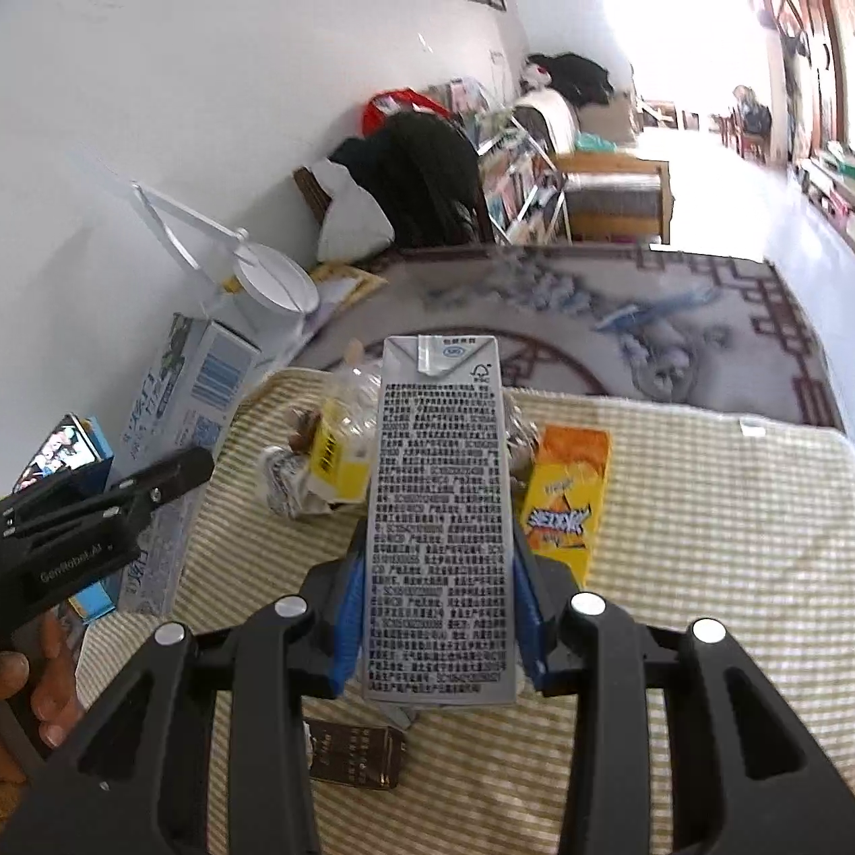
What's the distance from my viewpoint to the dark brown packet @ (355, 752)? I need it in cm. The dark brown packet @ (355, 752) sits about 20.1 centimetres away.
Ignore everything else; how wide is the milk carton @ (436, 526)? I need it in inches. 1.5 inches, roughly.
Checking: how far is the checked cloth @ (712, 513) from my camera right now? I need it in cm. It's about 26.9 centimetres away.
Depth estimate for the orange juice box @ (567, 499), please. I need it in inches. Somewhere near 11.0 inches.
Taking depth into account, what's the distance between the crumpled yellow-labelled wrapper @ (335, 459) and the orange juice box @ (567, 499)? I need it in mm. Looks like 183 millimetres.
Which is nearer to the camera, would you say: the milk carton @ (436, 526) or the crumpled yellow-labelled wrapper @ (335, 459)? The milk carton.
